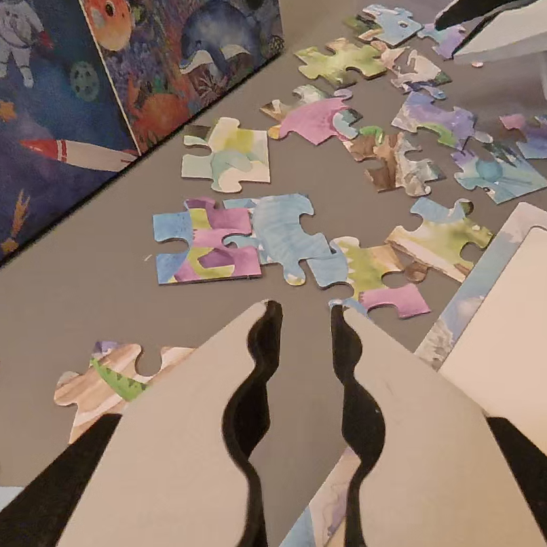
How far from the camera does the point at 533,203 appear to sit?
0.318 meters

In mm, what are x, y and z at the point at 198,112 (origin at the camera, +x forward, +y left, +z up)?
(343, 41, 88)

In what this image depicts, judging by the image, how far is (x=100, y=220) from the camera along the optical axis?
10.94 inches

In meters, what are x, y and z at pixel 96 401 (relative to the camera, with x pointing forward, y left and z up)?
(0.211, 0.067, -0.051)

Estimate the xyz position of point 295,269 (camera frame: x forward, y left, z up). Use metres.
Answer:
(0.266, -0.012, -0.001)

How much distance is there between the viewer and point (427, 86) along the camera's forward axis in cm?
39.2

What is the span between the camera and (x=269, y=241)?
0.278m

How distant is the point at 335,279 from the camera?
0.862 ft

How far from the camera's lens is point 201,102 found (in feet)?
1.124

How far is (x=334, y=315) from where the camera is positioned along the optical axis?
150mm

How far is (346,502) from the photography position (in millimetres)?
188

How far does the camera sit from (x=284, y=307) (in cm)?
25.1
